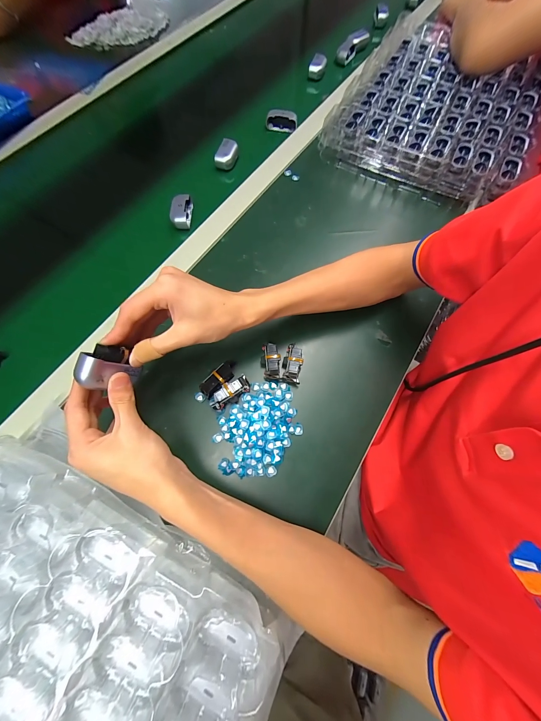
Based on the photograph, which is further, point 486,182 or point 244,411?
point 486,182

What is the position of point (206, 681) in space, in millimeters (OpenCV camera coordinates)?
(-54, 271, 220)

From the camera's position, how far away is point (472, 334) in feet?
0.855

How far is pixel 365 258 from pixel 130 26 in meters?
0.874

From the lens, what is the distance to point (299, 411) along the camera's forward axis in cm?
33.1

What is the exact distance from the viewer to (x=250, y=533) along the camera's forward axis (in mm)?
234

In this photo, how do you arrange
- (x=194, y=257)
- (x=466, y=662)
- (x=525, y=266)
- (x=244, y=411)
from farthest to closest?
(x=194, y=257), (x=244, y=411), (x=525, y=266), (x=466, y=662)

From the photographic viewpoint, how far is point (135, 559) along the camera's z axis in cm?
24.5

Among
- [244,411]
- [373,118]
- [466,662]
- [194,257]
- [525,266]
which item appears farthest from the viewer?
[373,118]

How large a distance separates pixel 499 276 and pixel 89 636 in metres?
0.474

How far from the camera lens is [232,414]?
1.072ft

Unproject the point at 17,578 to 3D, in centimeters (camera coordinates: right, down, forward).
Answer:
(-23.1, 19.9, 23.8)

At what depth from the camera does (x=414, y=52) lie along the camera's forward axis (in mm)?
538

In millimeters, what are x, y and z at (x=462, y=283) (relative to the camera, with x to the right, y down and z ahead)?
(193, -77, 262)

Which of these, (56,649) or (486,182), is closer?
(56,649)

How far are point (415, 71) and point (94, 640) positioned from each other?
0.966 m

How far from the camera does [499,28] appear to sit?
1.446ft

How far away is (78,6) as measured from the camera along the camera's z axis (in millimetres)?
708

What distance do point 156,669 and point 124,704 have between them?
3.1 centimetres

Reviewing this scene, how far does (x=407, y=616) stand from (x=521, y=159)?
63.9cm

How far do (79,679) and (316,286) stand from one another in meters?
0.420

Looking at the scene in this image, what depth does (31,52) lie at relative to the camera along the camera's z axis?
2.112 feet
